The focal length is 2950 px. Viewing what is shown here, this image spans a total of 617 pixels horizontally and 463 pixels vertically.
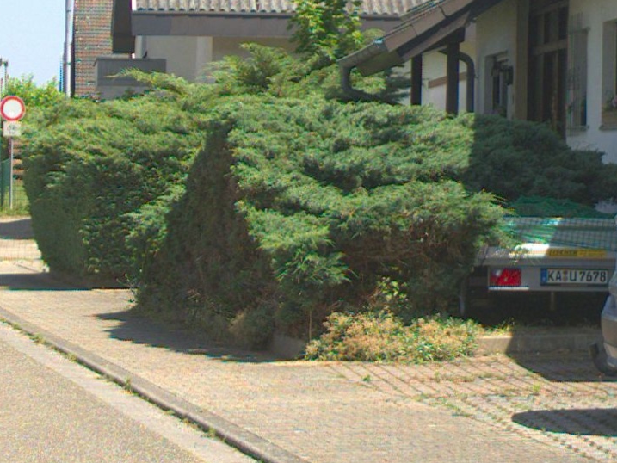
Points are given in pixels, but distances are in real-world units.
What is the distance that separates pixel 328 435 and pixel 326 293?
210 inches

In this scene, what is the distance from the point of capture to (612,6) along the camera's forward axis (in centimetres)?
2901

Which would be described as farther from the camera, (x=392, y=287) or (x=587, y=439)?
(x=392, y=287)

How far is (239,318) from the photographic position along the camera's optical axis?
1000 inches

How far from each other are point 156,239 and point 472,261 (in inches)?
263

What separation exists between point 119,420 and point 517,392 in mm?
2856

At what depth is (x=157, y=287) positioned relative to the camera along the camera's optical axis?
94.8ft

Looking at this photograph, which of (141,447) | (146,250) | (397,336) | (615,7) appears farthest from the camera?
(146,250)

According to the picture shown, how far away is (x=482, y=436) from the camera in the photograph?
16.3m

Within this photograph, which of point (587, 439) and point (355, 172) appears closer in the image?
point (587, 439)

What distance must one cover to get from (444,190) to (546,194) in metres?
2.68

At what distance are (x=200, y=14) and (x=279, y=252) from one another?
1042 inches

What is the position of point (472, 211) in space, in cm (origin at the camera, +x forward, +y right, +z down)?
(2190, 122, -15)

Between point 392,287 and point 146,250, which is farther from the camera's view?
point 146,250

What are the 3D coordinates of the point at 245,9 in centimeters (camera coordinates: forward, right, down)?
(5040, -108, -378)

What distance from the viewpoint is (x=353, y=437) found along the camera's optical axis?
53.4 ft

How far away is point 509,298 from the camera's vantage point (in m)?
23.2

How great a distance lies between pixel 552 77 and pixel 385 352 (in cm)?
1223

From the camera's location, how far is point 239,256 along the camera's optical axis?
981 inches

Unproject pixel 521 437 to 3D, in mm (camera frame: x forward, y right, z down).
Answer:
(16324, 1177, 1130)

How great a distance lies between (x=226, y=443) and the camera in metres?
16.6

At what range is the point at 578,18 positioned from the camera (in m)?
32.1

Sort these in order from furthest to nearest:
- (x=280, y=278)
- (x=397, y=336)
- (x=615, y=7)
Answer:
(x=615, y=7) → (x=280, y=278) → (x=397, y=336)
